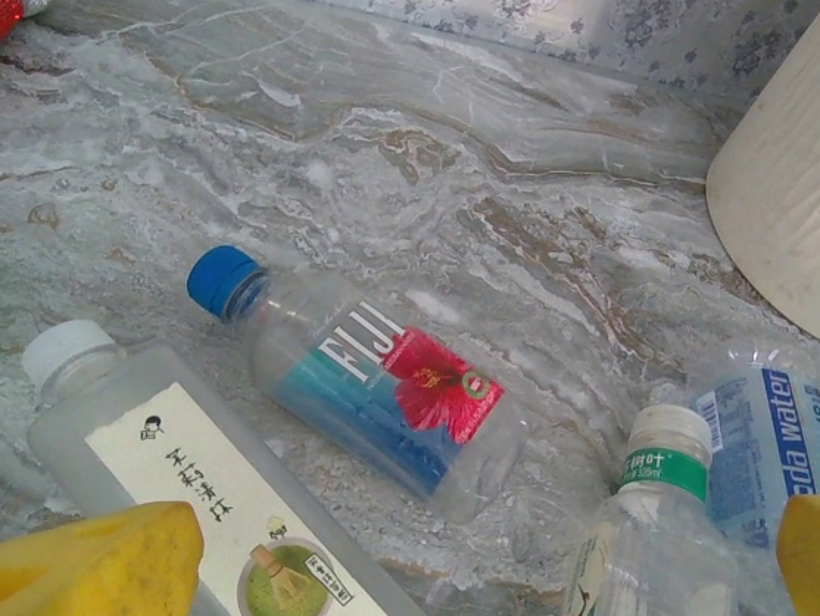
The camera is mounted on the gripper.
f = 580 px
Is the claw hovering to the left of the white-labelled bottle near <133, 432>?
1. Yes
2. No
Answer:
2. No
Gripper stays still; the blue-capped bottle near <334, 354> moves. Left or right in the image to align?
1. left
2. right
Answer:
2. right
